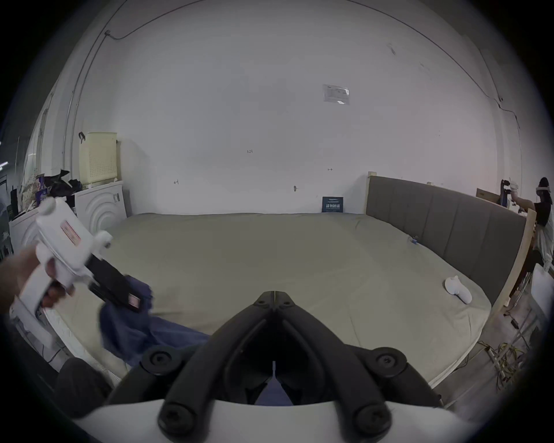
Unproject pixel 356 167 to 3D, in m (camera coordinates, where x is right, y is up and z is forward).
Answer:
(0.640, 0.434, 1.177)

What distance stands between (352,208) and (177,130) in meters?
1.601

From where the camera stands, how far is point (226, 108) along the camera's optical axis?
101.9 cm

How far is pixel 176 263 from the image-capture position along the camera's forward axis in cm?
52.6

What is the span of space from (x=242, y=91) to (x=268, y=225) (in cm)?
104.2

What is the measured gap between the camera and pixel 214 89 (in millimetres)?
957

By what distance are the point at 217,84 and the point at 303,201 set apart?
3.922 feet

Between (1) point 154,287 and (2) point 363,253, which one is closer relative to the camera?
(1) point 154,287

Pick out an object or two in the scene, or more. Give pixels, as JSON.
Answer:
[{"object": "white sock", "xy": [457, 288]}, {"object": "grey headboard", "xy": [443, 221]}, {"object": "washing machine", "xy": [99, 207]}]

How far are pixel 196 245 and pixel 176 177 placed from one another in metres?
0.828

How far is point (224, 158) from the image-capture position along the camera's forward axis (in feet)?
3.753

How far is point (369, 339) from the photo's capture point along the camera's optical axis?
257 mm

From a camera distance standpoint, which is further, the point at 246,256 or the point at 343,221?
the point at 343,221

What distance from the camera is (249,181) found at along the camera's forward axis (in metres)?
1.202

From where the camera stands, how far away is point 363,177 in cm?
120.0

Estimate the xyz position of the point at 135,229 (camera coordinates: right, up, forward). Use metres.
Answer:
(-0.946, -0.052, 0.831)

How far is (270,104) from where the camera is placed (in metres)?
1.023
